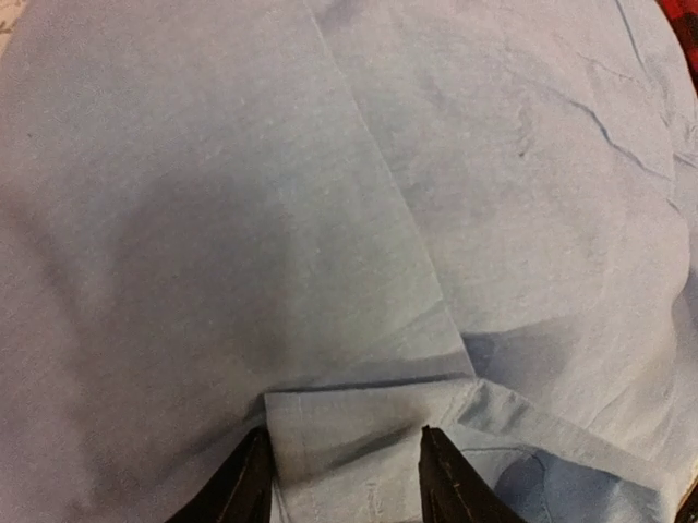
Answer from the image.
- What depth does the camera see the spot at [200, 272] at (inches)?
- 3.0 in.
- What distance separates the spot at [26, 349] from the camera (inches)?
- 2.5 in.
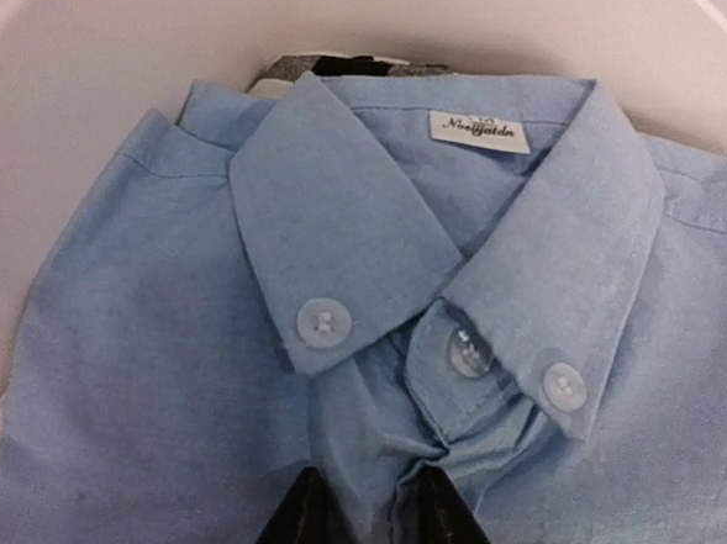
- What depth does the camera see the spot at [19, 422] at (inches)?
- 3.4 in.
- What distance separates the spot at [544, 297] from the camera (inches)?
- 4.1 in.
